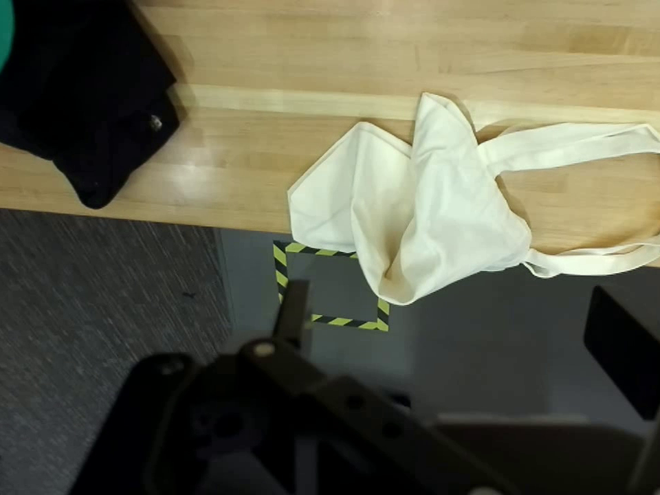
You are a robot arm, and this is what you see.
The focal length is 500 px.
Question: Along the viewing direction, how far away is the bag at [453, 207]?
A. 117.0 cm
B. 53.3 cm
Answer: B

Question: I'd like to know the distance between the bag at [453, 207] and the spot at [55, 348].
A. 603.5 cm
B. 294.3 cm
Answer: B

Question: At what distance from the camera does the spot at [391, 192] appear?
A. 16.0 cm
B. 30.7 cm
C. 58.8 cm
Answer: C

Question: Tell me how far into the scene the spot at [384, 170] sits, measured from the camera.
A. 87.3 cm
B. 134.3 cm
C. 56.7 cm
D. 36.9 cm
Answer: C

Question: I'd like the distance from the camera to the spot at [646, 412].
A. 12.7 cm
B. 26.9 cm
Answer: A

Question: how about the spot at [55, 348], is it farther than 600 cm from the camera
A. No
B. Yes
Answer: A

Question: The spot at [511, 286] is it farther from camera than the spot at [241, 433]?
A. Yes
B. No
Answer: A

